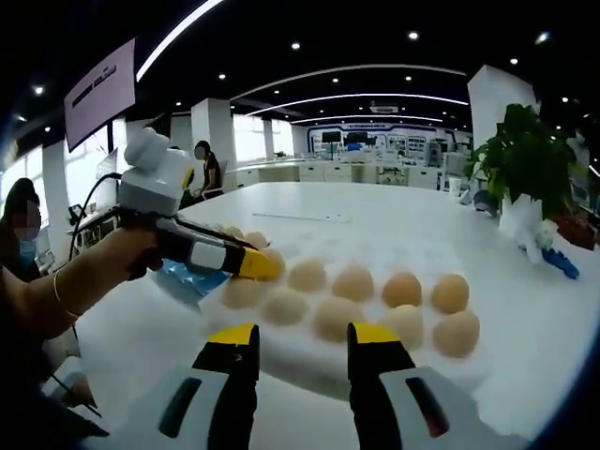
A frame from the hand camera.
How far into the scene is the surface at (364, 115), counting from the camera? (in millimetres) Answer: Its depth is about 5529 millimetres.
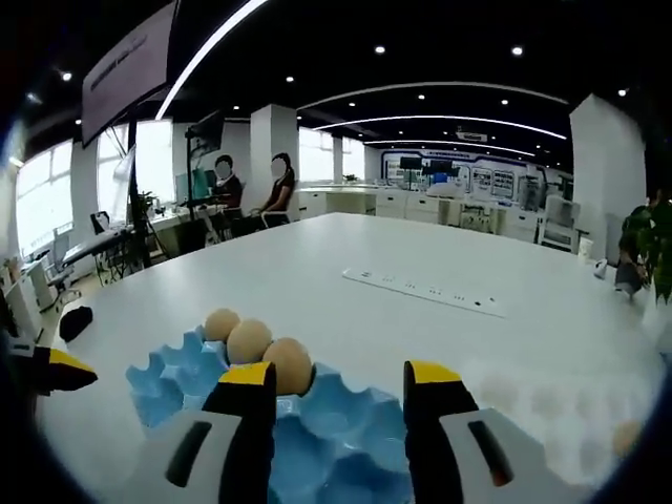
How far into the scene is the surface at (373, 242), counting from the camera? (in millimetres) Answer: Its depth is about 620 millimetres.
